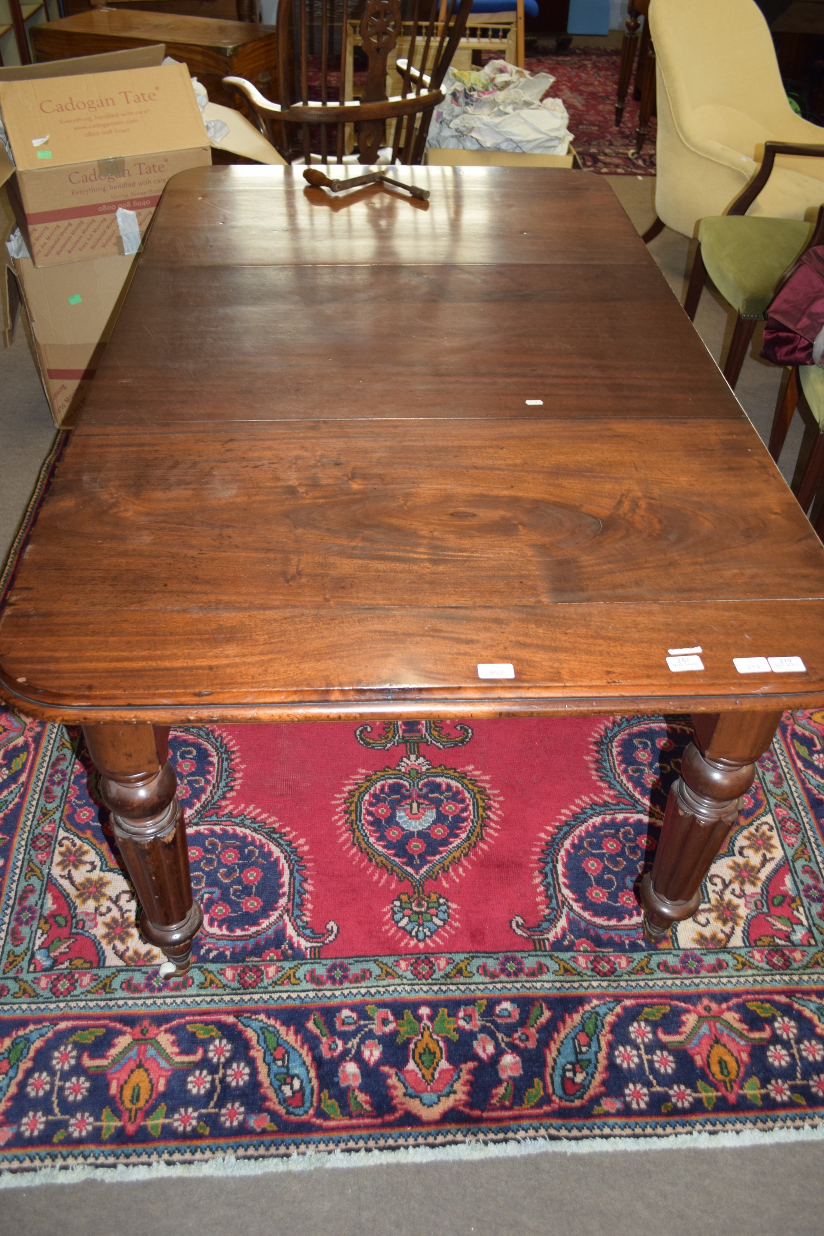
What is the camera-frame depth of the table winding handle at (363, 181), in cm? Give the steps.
Edges: (304, 178), (427, 190)
Real span across the line of sight ≈ 25.3 cm
Span in pixels = √((427 - 304)² + (190 - 178)²) = 124 px
Focal length ≈ 910 px
Depth = focal length × real span / span in pixels = 910 × 25.3 / 124 = 185.7 cm
